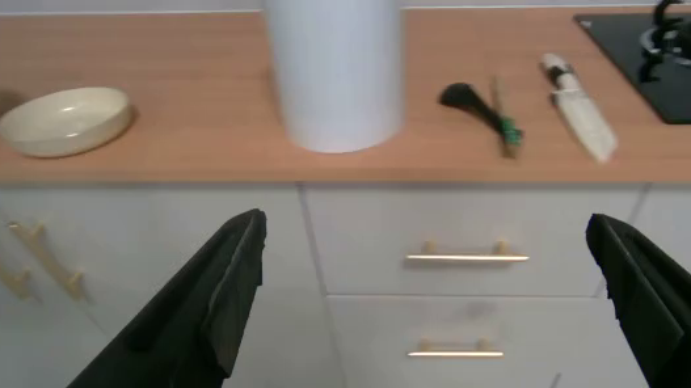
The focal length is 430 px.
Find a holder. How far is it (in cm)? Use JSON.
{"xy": [335, 66], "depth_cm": 36.0}
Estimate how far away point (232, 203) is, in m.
0.45
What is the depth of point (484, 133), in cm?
44.5
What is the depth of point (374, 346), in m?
0.65
